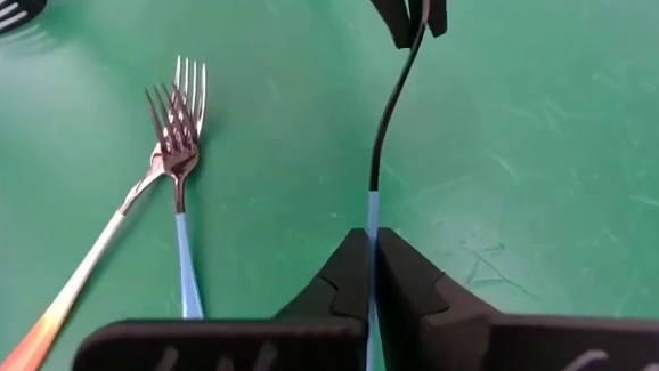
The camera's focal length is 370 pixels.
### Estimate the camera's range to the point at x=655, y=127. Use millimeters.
180 mm

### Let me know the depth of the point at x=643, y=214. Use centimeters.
16.5 cm

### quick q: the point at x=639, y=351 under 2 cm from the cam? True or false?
false

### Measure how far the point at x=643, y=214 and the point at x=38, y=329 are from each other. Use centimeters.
29.5 cm

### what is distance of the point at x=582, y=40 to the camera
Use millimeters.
207 mm

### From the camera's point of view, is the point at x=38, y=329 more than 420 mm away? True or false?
false

